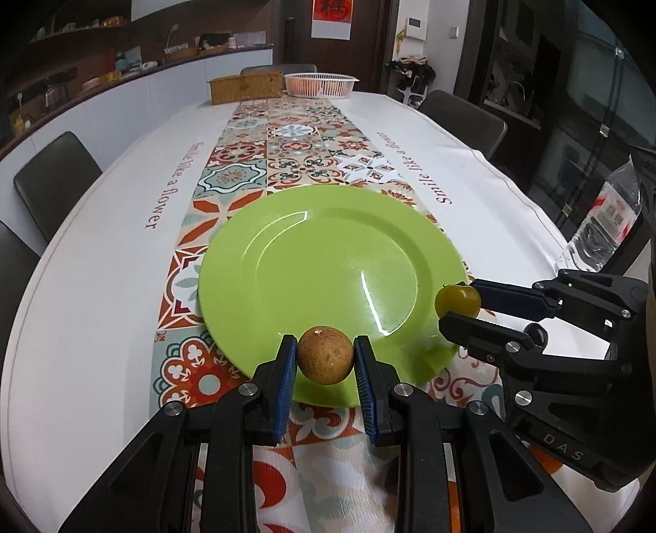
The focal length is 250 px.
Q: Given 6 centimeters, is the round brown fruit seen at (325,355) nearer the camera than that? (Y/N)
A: N
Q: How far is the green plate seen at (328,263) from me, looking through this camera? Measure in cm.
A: 21.2 centimeters
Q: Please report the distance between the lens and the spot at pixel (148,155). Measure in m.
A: 0.388 meters
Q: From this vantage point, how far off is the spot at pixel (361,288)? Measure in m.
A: 0.197 meters
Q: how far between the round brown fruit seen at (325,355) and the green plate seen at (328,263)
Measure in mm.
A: 117 millimeters
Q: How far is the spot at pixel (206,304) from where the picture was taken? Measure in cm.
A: 16.0 centimeters
